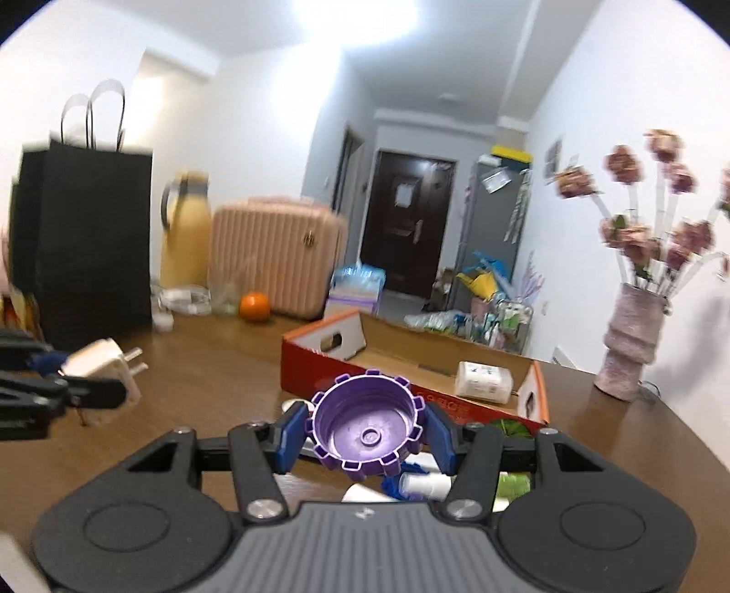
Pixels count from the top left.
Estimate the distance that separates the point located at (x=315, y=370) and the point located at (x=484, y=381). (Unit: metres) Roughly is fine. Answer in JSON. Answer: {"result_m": 0.25}
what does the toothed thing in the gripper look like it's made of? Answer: It looks like plastic.
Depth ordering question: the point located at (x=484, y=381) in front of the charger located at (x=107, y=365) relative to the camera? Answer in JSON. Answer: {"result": false}
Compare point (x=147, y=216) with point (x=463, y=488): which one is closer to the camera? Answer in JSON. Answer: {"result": "point (x=463, y=488)"}
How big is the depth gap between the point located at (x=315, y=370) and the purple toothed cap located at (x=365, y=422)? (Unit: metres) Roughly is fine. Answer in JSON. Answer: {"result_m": 0.27}
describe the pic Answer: A gripper holds up a round purple part over a brown tabletop with assorted household items on it, in a white-walled room with a dark door at the back.
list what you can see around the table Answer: A black paper bag, a yellow jug, a ribbed pinkish case, an orange fruit, an open box, a vase of flowers, a plug and a purple toothed cap held by the gripper.
